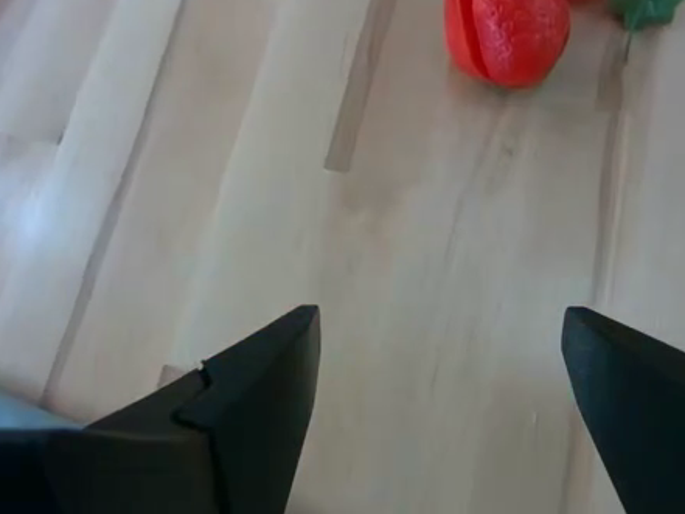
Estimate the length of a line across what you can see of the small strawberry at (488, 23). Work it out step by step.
Real span ~ 4.9 cm
Opposite edges: (444, 12), (566, 44)
Span in the image = sqrt((566 - 444)**2 + (44 - 12)**2) = 126 px
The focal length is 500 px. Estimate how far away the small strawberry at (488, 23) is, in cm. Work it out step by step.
Distance = focal length * real span / span in the image = 500 * 4.9 / 126 = 19.4 cm
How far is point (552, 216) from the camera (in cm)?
20.4
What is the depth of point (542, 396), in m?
0.189
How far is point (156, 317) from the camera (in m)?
0.215
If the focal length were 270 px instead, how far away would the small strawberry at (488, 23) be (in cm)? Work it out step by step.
Distance = focal length * real span / span in the image = 270 * 4.9 / 126 = 10.5 cm
